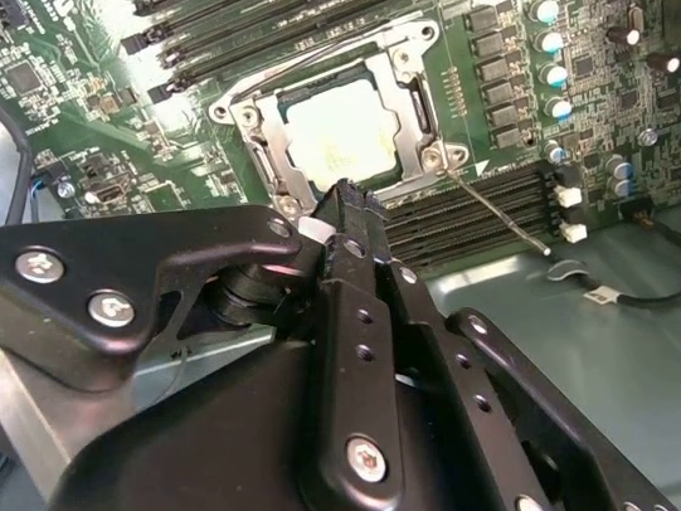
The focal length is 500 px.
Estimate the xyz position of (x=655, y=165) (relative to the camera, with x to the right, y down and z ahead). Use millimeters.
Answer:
(146, -42, 236)

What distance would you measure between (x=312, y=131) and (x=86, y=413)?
0.169 m

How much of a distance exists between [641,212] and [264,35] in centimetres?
18.9

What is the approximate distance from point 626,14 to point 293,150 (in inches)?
5.70

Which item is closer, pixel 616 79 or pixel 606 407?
pixel 606 407

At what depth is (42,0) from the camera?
19.1 cm

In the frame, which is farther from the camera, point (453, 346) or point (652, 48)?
point (652, 48)

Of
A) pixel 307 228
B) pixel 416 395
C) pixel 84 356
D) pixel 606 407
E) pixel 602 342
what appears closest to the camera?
pixel 84 356

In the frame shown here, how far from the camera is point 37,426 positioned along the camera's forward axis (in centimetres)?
6.2

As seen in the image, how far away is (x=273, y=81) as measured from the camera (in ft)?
0.679

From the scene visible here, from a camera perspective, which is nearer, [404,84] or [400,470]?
[400,470]

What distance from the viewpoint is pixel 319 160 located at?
0.727 feet

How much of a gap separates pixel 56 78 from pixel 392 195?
0.159 m

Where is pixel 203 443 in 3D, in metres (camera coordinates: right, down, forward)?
(-0.017, 0.023, 0.061)

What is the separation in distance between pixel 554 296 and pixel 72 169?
23.4cm

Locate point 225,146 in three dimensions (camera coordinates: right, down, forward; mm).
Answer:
(-52, -50, 225)

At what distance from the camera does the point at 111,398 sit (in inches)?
2.69

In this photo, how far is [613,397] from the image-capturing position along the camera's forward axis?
0.603ft

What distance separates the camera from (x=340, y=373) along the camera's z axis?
0.075 m

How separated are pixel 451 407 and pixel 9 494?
0.259m

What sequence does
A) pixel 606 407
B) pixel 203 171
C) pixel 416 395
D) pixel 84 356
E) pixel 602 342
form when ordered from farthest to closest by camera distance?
pixel 203 171 → pixel 602 342 → pixel 606 407 → pixel 416 395 → pixel 84 356

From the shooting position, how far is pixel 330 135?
0.216m

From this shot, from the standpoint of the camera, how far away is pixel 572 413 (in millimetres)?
103
